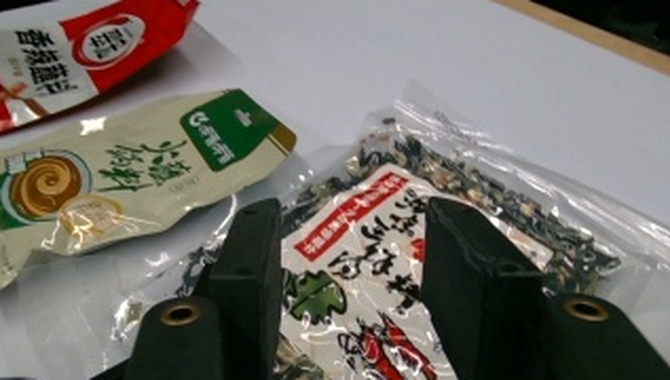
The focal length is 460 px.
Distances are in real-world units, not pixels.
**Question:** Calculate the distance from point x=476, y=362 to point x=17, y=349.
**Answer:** 0.209 metres

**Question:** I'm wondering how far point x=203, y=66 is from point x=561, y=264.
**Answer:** 0.294 metres

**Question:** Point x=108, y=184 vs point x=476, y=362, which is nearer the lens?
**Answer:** point x=476, y=362

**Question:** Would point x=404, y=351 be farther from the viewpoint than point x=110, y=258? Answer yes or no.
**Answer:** no

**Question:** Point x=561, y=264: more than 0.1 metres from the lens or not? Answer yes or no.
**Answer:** yes

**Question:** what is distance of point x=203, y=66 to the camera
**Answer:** 0.371 metres

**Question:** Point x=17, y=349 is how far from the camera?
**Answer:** 0.196 metres

